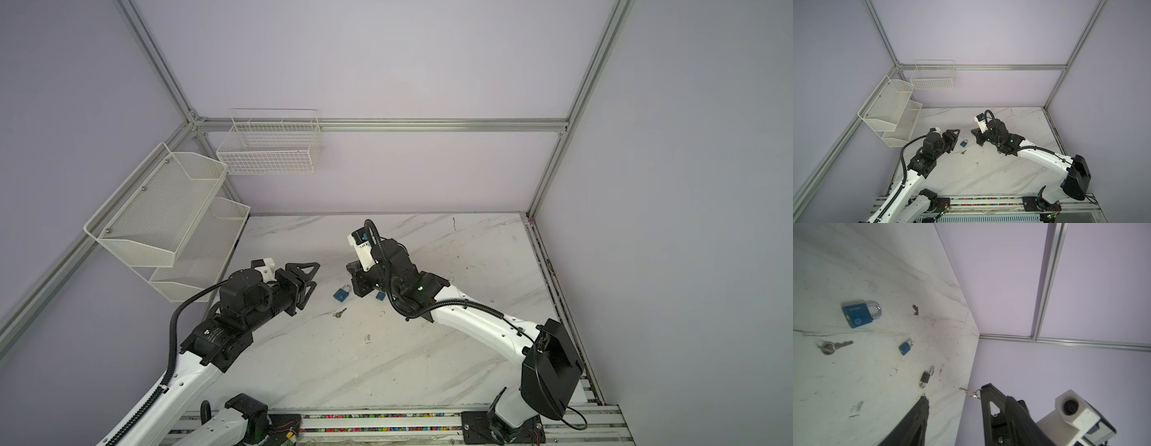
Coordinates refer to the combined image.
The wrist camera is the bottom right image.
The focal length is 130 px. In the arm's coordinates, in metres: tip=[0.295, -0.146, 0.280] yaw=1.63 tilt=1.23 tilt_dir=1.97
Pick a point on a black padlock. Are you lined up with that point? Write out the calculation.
Black padlock: at (926, 376)
Going straight down, the gripper lands at: (799, 360)
Error right in the picture ~ 0.244 m
Error up in the picture ~ -0.135 m
Picture right, in the arm's axes = (cos(yaw), sin(yaw)) = (cos(1.63), sin(1.63)) = (-0.059, 0.998)
Picture up, in the arm's axes = (-sin(yaw), cos(yaw)) = (-0.998, -0.059)
Move = error right * picture right + error up * picture up = 0.244 * (-0.059, 0.998) + (-0.135) * (-0.998, -0.059) = (0.120, 0.251) m
Goal = tip + move = (0.295, -0.146) + (0.120, 0.251) = (0.415, 0.105) m
Distance to move = sqrt(0.120**2 + 0.251**2) = 0.278 m
Lined up (within 0.02 m)? 0.278 >= 0.02, so no
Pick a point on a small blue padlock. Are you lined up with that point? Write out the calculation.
Small blue padlock: at (905, 348)
Going straight down, the gripper lands at: (799, 360)
Error right in the picture ~ 0.171 m
Error up in the picture ~ -0.023 m (measured parallel to the ground, though from here the point appears above the landing spot)
Picture right, in the arm's axes = (cos(yaw), sin(yaw)) = (cos(1.63), sin(1.63)) = (-0.059, 0.998)
Picture up, in the arm's axes = (-sin(yaw), cos(yaw)) = (-0.998, -0.059)
Move = error right * picture right + error up * picture up = 0.171 * (-0.059, 0.998) + (-0.023) * (-0.998, -0.059) = (0.013, 0.172) m
Goal = tip + move = (0.295, -0.146) + (0.013, 0.172) = (0.308, 0.026) m
Distance to move = sqrt(0.013**2 + 0.172**2) = 0.172 m
Lined up (within 0.02 m)? 0.172 >= 0.02, so no
